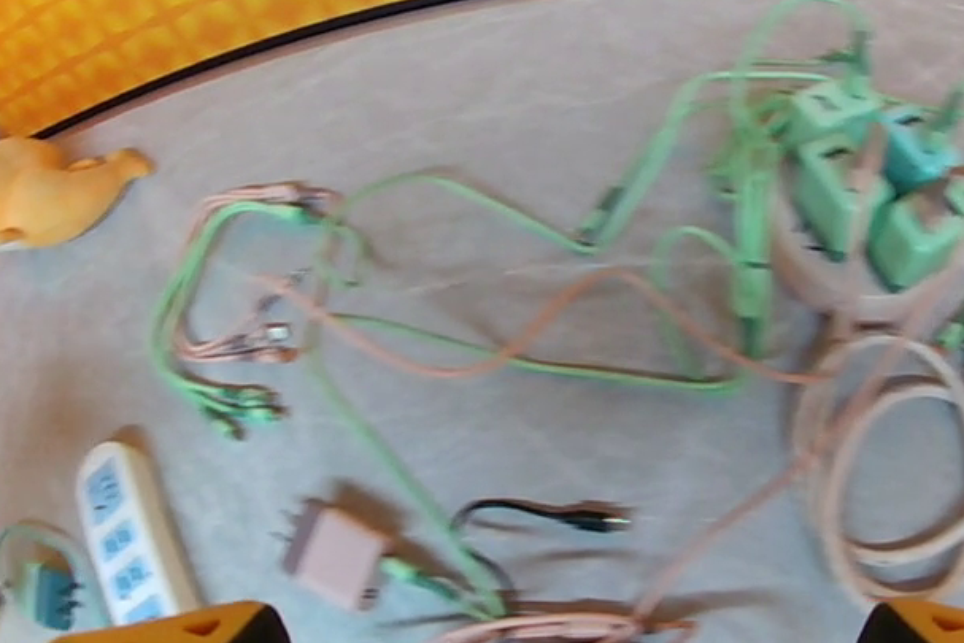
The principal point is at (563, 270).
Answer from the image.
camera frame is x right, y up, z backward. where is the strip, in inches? (-9.2, -5.3, -11.1)
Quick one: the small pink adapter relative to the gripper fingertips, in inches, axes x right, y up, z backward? (-4.2, -2.7, -7.1)
